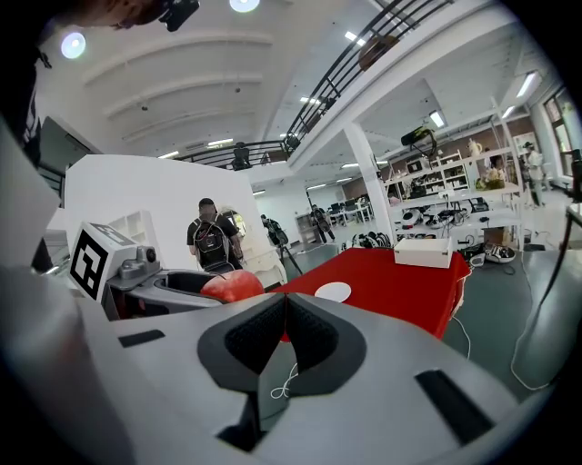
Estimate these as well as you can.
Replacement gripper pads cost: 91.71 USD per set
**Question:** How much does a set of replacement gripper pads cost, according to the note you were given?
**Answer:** 91.71 USD

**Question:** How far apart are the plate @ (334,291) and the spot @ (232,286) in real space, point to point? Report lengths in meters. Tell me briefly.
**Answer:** About 0.52 meters apart.

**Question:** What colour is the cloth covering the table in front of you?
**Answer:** The cloth is red.

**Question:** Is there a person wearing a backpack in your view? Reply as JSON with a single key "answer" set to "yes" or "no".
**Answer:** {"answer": "yes"}

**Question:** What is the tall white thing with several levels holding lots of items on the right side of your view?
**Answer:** It is a shelving unit.

